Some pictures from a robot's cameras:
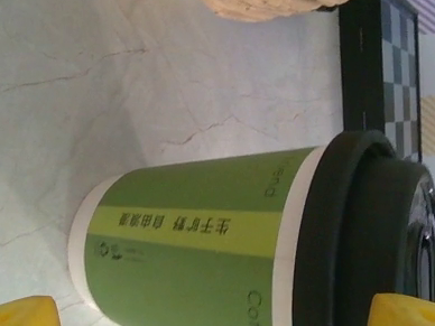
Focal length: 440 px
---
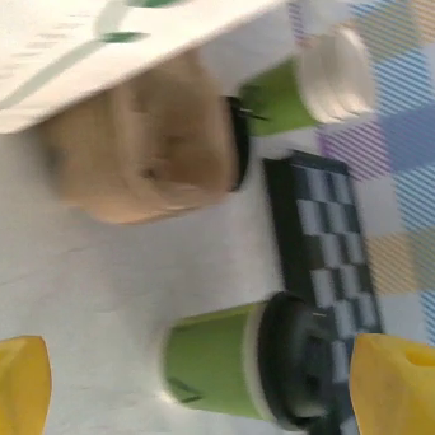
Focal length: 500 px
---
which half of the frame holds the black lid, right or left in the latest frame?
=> right
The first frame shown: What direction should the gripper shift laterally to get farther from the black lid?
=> left
